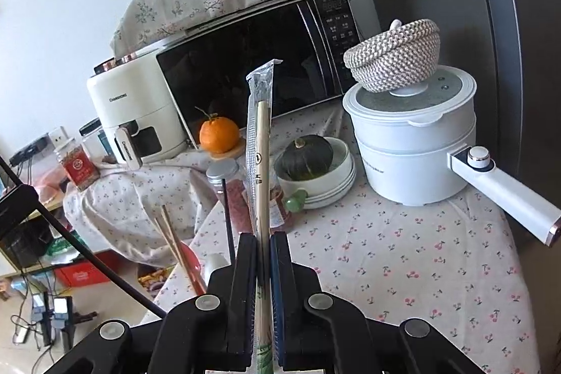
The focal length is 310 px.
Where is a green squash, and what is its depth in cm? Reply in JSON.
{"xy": [306, 159], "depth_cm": 56.8}
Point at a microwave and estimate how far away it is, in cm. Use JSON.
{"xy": [308, 32], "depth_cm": 61.9}
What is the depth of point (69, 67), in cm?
93.1
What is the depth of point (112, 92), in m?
0.716
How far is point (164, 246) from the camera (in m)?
0.850
